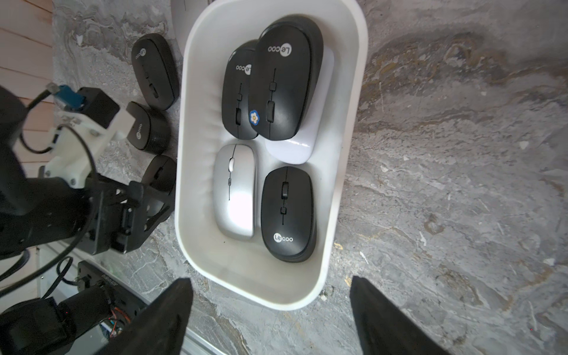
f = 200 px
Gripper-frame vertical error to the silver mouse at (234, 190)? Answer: down 28 mm
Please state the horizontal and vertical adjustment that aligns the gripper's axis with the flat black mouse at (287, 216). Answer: right 13 mm and down 36 mm
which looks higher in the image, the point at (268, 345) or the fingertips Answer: the fingertips
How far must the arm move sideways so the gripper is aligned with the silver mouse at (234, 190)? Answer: left 45 mm
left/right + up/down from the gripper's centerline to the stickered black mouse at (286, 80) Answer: right 9 mm and up 80 mm
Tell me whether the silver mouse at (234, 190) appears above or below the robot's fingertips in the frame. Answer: above
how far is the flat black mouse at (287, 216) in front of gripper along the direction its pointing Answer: 100 mm
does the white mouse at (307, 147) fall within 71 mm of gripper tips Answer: no
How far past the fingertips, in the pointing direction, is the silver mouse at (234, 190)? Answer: 132 mm
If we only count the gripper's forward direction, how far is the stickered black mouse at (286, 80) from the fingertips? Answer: 117 mm
